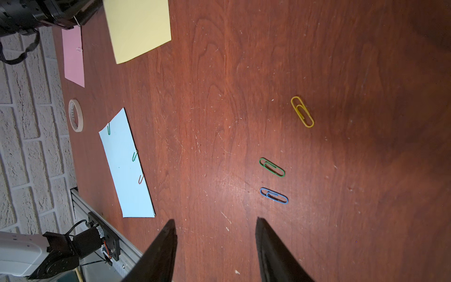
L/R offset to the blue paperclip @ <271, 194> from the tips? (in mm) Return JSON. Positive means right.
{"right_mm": 56}
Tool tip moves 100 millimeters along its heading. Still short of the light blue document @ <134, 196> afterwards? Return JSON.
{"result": true}
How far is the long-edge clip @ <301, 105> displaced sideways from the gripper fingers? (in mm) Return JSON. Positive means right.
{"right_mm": 73}
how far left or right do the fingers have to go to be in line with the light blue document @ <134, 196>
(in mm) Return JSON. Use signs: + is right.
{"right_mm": -181}
